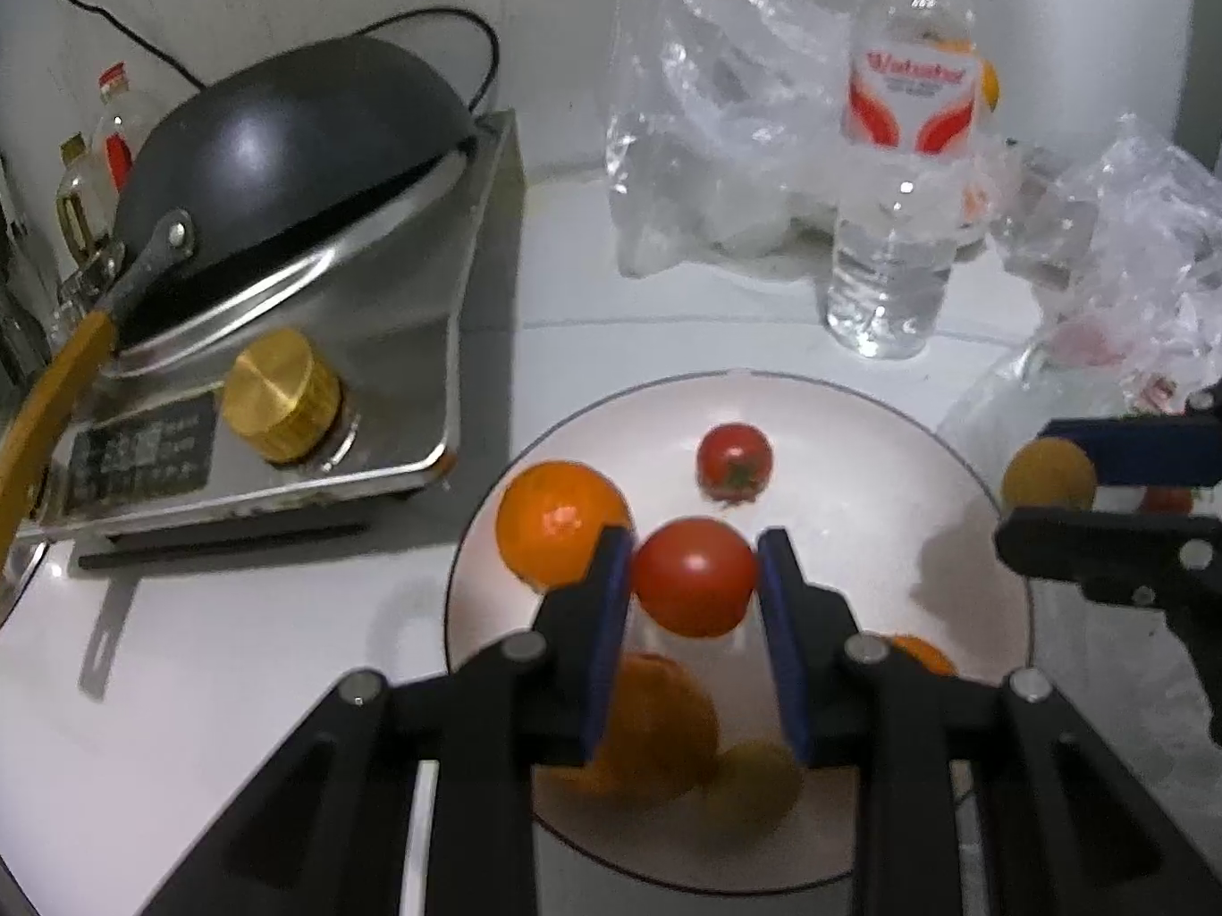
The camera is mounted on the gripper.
Query: Would a stick that only spans the distance from the camera to the red tomato at (695, 575) be long enough to touch the black wok from the camera?
Result: no
Query: To guard the small tomato at (735, 459) against a sideways collision with the black wok, on which side of the small tomato at (735, 459) should a bumper go, left or right?
Result: left
Query: Would choosing the red tomato at (695, 575) be an error if the request was for whichever of the red tomato at (695, 575) and the black wok is further left in the image?
Result: yes
Query: Measuring in pixels up from the bottom edge of the photo, is the black wok at a lesser height than the small tomato at (735, 459)?
Result: no
